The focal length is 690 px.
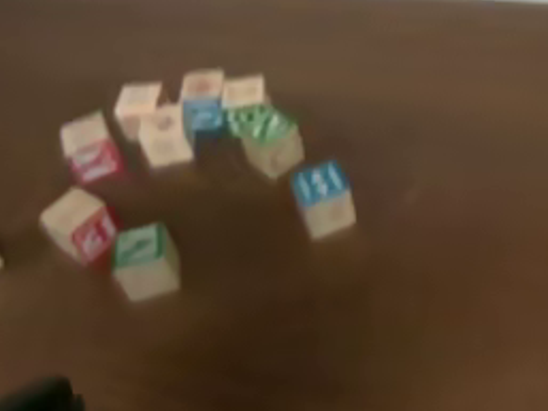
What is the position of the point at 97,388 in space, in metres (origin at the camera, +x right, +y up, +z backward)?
(-0.093, -0.099, -0.408)

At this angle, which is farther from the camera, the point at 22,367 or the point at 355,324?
the point at 22,367

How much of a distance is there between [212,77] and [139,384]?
0.231 metres

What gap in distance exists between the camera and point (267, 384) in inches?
15.09

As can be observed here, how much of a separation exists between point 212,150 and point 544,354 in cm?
27.8

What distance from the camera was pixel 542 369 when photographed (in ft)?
1.143

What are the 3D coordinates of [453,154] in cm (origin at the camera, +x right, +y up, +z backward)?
(12.4, 3.5, -46.5)

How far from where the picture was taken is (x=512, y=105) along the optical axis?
485 millimetres

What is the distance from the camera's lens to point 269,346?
39.9cm

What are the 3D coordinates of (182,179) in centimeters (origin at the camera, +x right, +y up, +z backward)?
(-6.1, 1.9, -50.6)

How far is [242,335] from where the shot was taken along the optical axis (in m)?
0.408

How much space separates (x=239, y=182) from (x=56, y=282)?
0.130 meters

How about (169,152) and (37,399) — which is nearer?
(37,399)

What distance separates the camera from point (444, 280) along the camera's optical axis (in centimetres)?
40.0

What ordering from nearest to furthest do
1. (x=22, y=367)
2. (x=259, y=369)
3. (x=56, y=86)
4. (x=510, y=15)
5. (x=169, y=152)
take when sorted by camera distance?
(x=259, y=369)
(x=22, y=367)
(x=169, y=152)
(x=510, y=15)
(x=56, y=86)

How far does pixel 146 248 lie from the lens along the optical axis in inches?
16.87

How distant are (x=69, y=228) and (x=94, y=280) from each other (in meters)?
0.035

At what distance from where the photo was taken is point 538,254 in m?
0.396

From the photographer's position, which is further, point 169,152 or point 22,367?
point 169,152

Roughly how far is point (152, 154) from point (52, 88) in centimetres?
15.5

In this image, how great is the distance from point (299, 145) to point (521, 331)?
19.9cm

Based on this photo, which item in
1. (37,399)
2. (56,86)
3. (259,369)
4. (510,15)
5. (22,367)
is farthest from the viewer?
(56,86)

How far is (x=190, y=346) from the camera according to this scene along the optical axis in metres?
0.412
